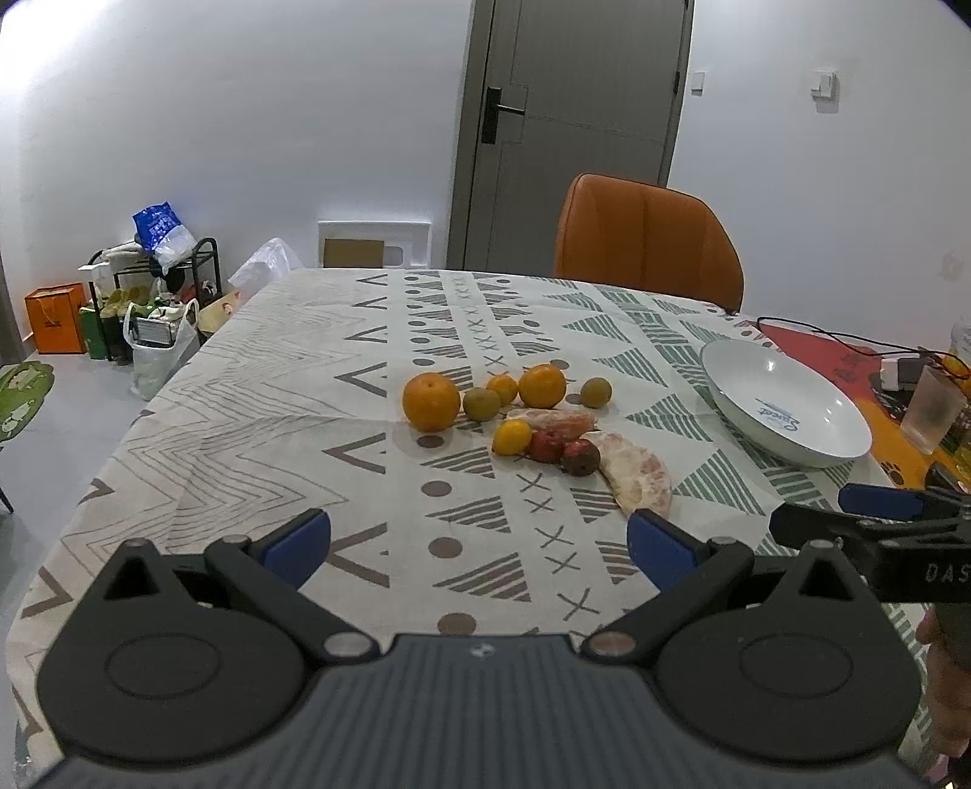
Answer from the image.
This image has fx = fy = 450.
Suppose the orange located at [429, 398] leans over sideways onto the dark red small fruit located at [581, 459]. Which side of the orange located at [429, 398] should be propped, left or right, camera's view?
1. left
2. right
Answer:
2.
A puck slides from the white plate located at [766, 392] horizontally toward the left border of the image. Will it go over the image's central vertical line?
1. yes
2. no
Answer:
1.
Turn this picture upside down. Is the orange located at [429, 398] then on the left or right of the dark red small fruit located at [581, 459]?
1. right
2. left
Answer:
1.
